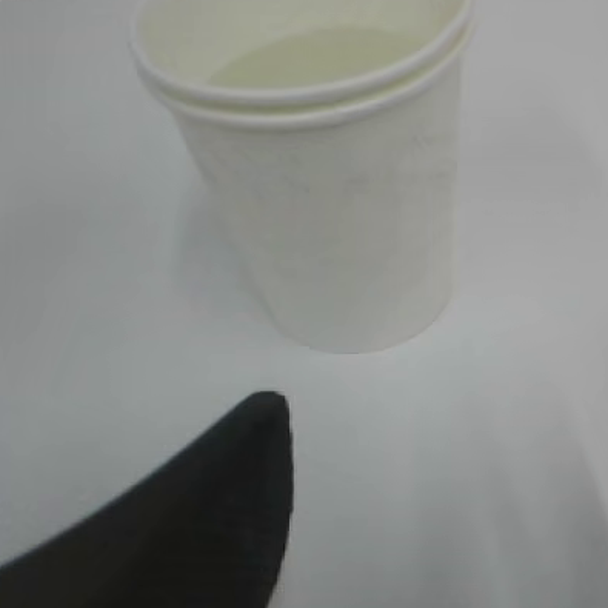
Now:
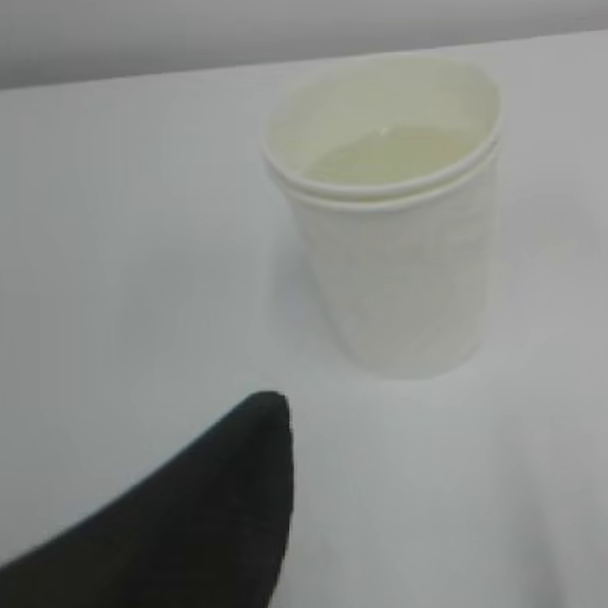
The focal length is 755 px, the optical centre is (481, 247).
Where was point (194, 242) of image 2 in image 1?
[85, 189]
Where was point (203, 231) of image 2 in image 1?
[97, 176]
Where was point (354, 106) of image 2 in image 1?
out of view
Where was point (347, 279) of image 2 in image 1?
[265, 224]
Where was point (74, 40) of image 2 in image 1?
out of view
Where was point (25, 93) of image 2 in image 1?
out of view
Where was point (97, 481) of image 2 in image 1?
out of view
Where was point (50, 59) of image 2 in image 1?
out of view
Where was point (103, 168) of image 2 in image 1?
out of view
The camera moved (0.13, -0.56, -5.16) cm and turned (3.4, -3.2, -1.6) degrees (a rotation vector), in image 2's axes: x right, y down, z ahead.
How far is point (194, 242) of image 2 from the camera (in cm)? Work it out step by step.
Same point in image 1: (85, 189)
Lens distortion: small
With the camera's turn undone = (85, 189) rotated by (-3.4, 3.2, 1.6) degrees = (140, 225)
Shift in x = 140 - 194 = -54 px
Pixels from centre = 140 - 481 = -341 px
Depth = (focal length * move right - pixels from centre * move ahead) / shift = (755 * 0.13 - (-341) * (-5.16)) / (-54) = (98.15 - 1759.56) / (-54) = -1661.41 / (-54) = 30.8 cm
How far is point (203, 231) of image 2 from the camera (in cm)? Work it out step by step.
Same point in image 1: (97, 176)
Lens distortion: small
With the camera's turn undone = (97, 176) rotated by (-3.4, 3.2, 1.6) degrees = (152, 212)
Shift in x = 152 - 203 = -51 px
Pixels from centre = 152 - 481 = -329 px
Depth = (focal length * move right - pixels from centre * move ahead) / shift = (755 * 0.13 - (-329) * (-5.16)) / (-51) = (98.15 - 1697.64) / (-51) = -1599.49 / (-51) = 31.4 cm
